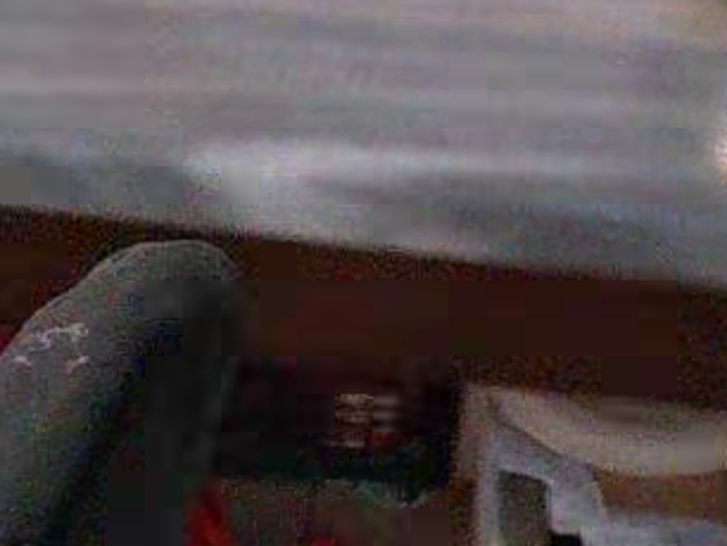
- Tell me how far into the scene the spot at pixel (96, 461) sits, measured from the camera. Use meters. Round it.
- 0.07 meters
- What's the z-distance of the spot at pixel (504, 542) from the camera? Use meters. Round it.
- 0.71 meters
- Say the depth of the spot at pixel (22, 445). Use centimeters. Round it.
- 7 centimeters
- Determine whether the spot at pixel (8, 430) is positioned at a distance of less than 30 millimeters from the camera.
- no
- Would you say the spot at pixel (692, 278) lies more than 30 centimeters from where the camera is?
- no
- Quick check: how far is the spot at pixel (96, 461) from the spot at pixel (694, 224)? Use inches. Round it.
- 6 inches
